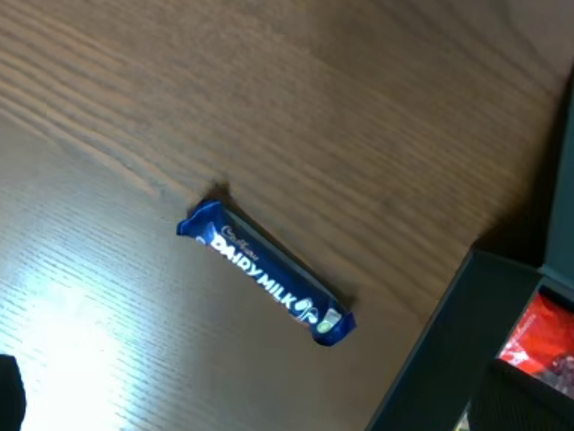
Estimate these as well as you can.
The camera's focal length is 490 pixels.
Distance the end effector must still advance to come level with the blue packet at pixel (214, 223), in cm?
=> 22.6 centimeters
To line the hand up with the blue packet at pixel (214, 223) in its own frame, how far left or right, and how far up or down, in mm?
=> left 19 millimeters, down 83 millimeters
